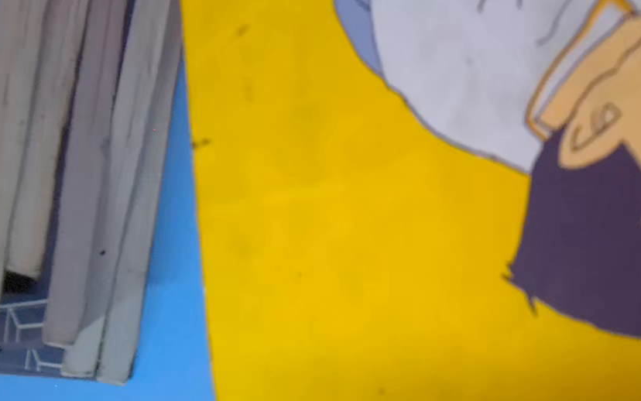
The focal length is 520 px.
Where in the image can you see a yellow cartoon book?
(498, 389)

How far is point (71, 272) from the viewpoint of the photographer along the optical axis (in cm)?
14.9

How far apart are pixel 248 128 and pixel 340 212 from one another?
0.061 feet

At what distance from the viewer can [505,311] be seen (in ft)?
0.199

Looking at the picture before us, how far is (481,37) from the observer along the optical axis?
6.9cm

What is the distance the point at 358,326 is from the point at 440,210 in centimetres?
1.8

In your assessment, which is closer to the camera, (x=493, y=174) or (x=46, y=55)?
(x=493, y=174)

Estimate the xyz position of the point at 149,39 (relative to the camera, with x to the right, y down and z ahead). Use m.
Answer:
(-0.049, -0.044, 0.180)

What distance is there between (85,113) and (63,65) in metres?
0.012

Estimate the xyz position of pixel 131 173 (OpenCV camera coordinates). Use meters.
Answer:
(-0.053, -0.006, 0.169)

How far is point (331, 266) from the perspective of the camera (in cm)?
7.3

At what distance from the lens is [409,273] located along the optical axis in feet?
0.220

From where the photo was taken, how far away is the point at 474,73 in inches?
2.68

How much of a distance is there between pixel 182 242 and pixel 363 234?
0.105 metres

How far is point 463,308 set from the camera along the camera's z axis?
0.207ft

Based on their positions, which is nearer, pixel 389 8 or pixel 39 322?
pixel 389 8

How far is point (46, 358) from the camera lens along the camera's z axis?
0.503 feet
